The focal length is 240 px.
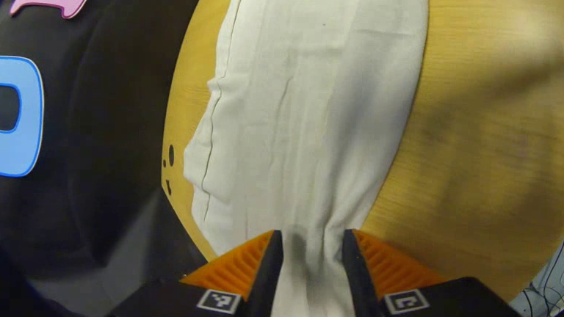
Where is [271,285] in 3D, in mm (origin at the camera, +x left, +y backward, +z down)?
(7, -100, 71)

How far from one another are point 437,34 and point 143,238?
2.602 feet

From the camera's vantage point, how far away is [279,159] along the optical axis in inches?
7.47

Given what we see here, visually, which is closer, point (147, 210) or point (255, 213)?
point (255, 213)

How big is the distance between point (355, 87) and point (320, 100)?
0.107ft

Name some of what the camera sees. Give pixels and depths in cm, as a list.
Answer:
- worktop [491, 84]: 7.4 cm
- trousers [315, 70]: 15.9 cm

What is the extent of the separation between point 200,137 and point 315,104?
0.218m

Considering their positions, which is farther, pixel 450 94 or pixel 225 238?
pixel 225 238

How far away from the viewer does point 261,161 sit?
0.207 meters

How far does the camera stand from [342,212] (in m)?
0.144

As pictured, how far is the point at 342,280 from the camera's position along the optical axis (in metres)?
0.135

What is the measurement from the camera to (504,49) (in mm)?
62

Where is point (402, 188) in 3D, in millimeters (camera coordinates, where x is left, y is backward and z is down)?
(-66, -119, 21)

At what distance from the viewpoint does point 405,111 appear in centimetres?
11.3

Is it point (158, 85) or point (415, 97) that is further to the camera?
point (158, 85)

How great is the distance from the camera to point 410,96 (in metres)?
0.110

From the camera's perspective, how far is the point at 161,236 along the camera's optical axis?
61.4 cm
